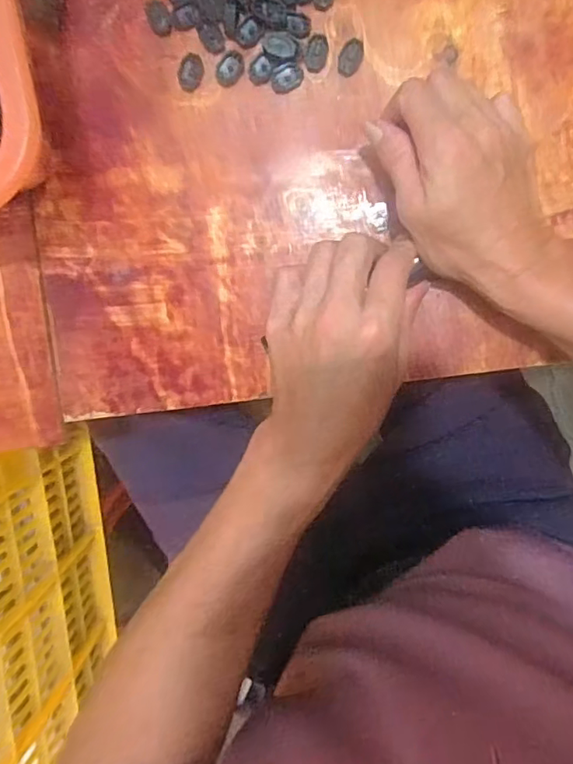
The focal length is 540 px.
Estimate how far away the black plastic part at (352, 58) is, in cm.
35.8
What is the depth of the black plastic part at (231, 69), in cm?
35.4
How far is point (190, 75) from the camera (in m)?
0.353
